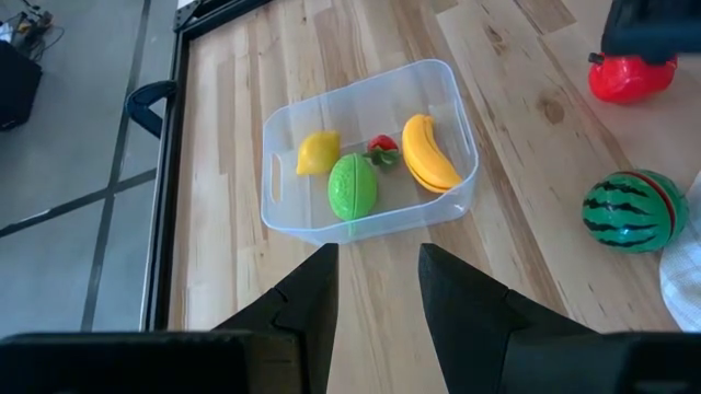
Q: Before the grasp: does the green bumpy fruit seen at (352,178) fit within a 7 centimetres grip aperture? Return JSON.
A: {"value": true}
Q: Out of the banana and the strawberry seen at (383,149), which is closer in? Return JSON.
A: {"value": "banana"}
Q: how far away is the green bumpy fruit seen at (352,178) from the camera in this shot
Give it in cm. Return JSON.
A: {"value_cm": 34}
